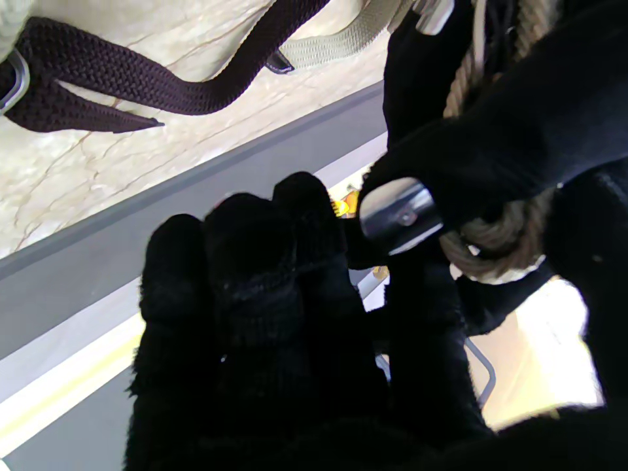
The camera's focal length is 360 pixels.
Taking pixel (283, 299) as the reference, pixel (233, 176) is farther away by 15.3 in.
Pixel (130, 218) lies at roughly 15.9 in from the camera.
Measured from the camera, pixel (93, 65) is 8.5 in away.
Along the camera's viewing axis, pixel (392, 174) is 3.1 in out.
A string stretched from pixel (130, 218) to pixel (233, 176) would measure 5.0 in.
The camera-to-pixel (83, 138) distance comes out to 11.0 in.
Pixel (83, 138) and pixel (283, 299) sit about 10.8 in from each other.
